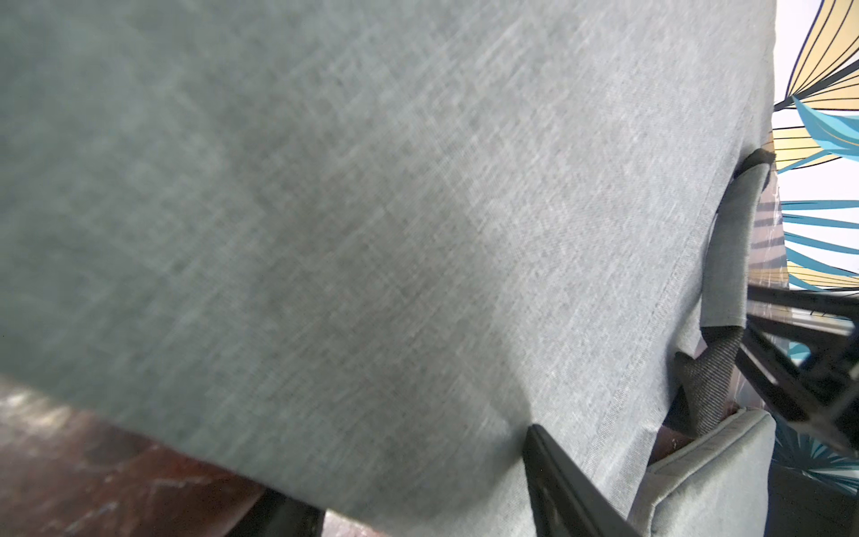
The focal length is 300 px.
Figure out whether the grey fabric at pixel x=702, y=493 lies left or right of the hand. Right
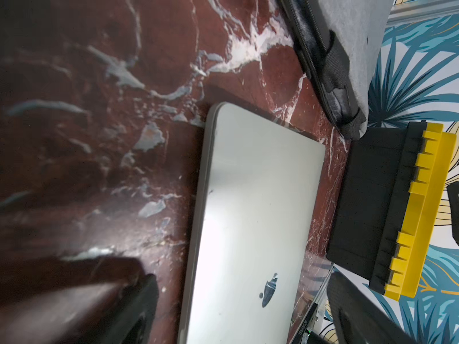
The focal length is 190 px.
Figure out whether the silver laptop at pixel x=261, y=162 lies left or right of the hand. Right
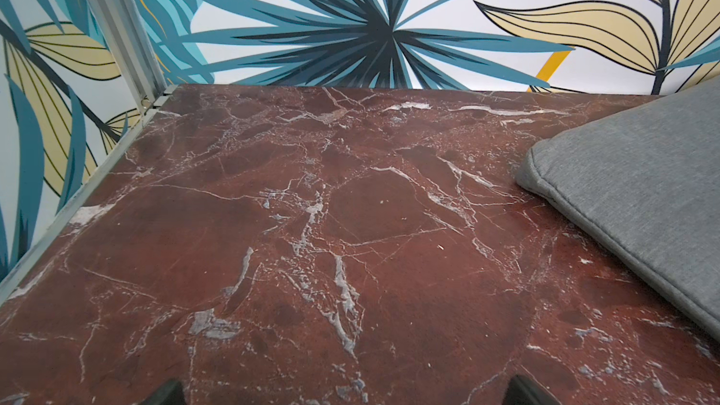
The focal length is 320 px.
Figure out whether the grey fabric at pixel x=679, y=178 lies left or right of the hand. Right
